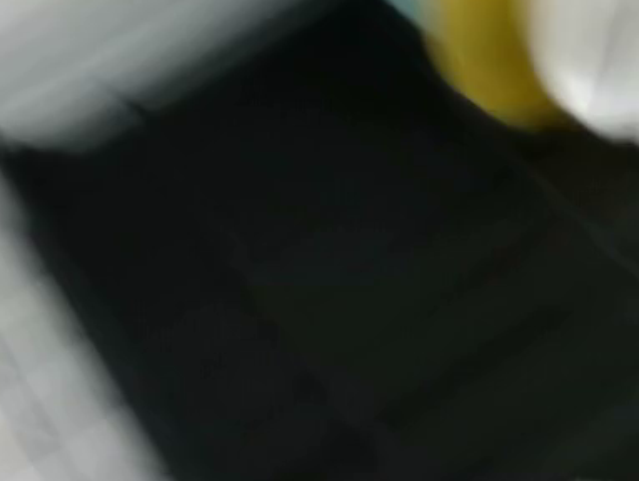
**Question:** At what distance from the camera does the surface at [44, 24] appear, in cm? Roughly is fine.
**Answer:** That's 46 centimeters.

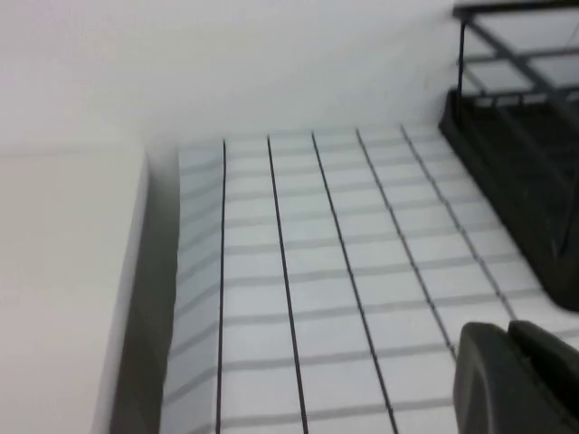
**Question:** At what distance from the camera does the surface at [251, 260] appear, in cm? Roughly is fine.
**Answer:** That's 46 centimeters.

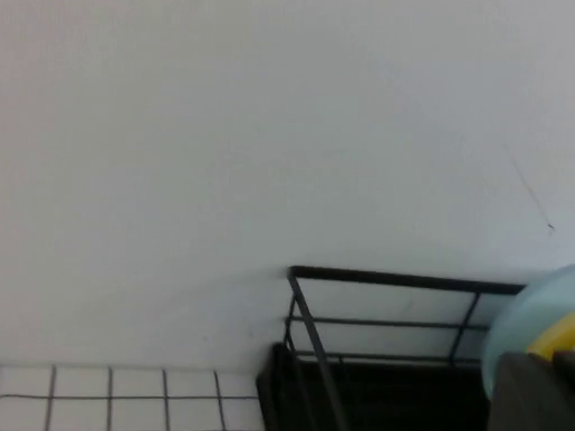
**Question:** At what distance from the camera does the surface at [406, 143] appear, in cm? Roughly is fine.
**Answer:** That's 55 centimeters.

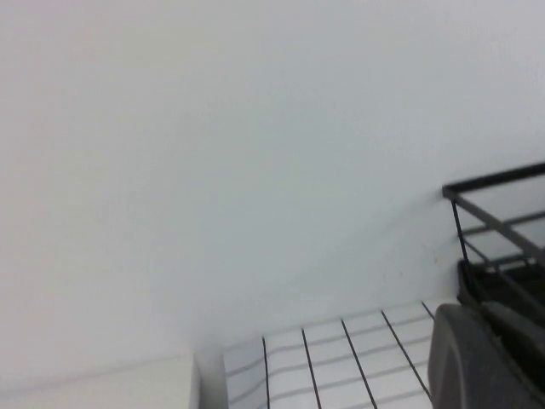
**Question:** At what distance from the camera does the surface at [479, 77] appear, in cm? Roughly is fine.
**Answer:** That's 56 centimeters.

